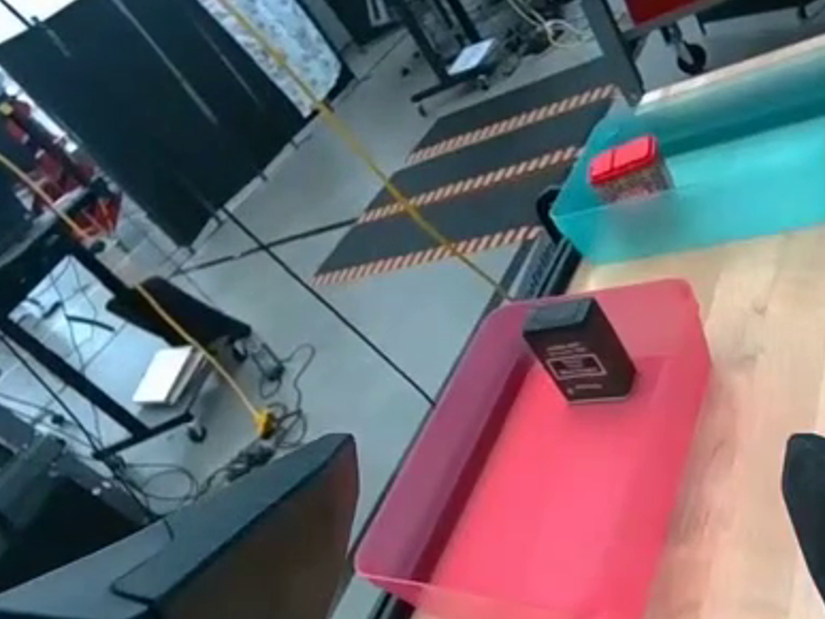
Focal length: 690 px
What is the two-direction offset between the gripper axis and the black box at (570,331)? 31 millimeters to the right; 101 millimeters down
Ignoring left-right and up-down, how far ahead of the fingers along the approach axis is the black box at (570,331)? 379 millimeters
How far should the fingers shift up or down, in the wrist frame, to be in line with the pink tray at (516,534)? 233 millimeters down
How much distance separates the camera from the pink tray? 490 millimeters
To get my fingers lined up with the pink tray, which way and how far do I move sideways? 7 millimeters to the left
